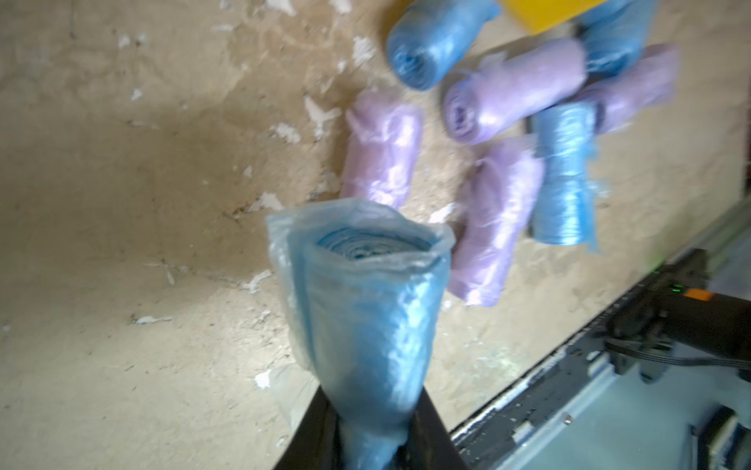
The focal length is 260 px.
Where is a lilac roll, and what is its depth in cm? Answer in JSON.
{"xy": [384, 121], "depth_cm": 12.8}
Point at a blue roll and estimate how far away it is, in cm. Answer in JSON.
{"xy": [436, 30], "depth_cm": 13.1}
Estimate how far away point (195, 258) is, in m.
0.14
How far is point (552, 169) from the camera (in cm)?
19.7
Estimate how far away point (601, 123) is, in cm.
20.3
